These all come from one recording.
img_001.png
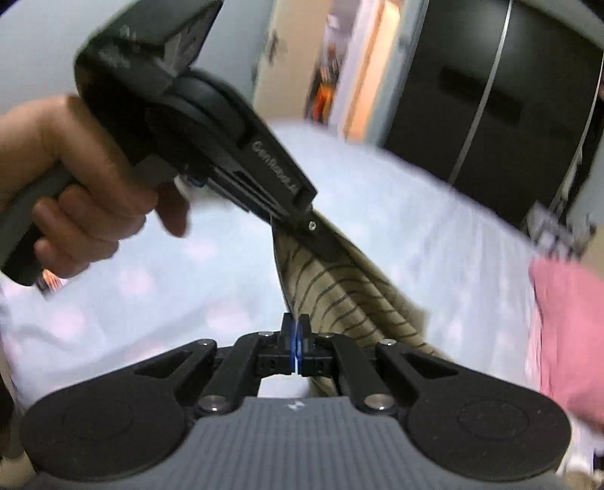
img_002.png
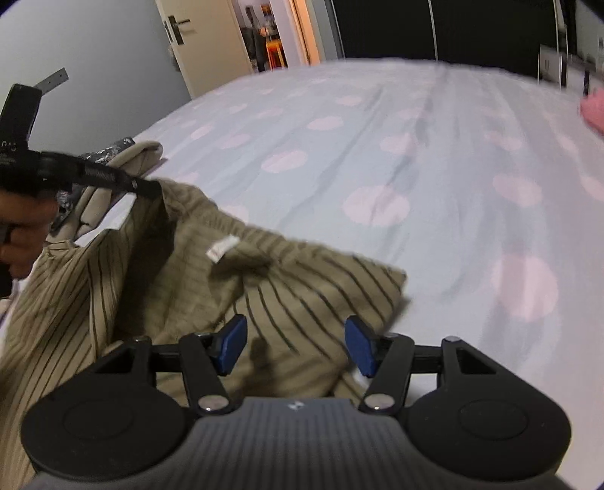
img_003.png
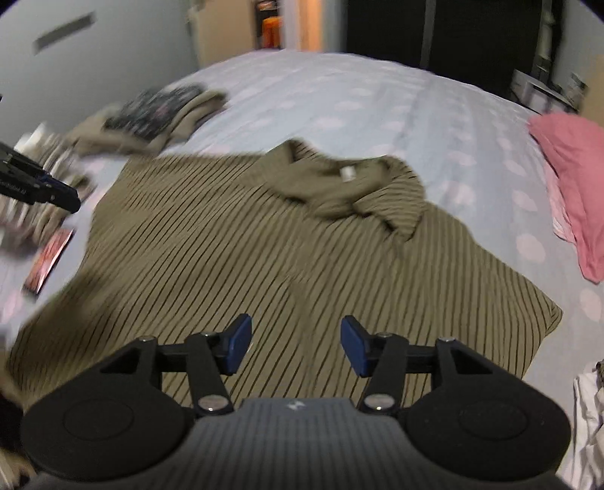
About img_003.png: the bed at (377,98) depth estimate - 0.73 meters
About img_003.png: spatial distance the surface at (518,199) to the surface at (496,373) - 0.55 meters
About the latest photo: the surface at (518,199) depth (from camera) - 0.43 meters
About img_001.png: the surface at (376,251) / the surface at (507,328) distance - 0.36 meters
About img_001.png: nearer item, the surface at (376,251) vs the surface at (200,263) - The surface at (200,263)
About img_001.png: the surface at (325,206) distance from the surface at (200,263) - 0.36 meters
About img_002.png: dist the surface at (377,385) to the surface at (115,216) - 0.47 meters
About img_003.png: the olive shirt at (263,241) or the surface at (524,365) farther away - The olive shirt at (263,241)
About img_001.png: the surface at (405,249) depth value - 0.60 meters
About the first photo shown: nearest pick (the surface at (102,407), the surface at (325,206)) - The surface at (102,407)
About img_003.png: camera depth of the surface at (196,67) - 1.78 meters
